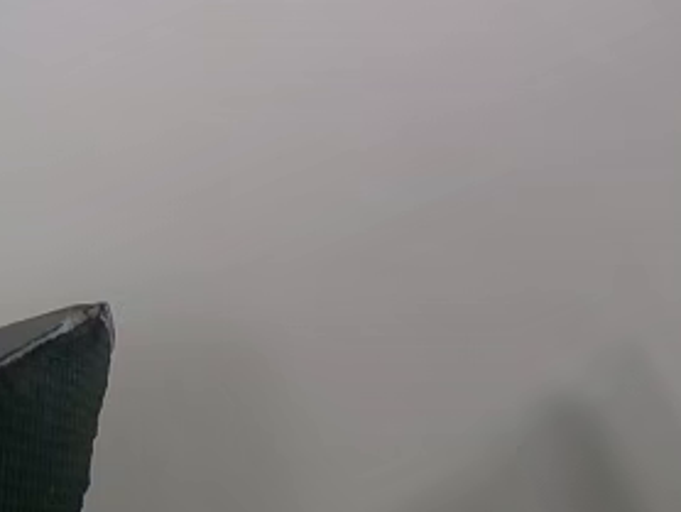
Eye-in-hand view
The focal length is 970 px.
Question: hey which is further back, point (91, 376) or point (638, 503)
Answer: point (638, 503)

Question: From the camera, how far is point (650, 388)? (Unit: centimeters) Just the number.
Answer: 12.8

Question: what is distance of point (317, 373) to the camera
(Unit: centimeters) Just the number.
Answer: 13.2

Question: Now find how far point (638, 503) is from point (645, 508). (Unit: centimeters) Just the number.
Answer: 0.1

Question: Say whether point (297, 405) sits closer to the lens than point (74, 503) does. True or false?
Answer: False

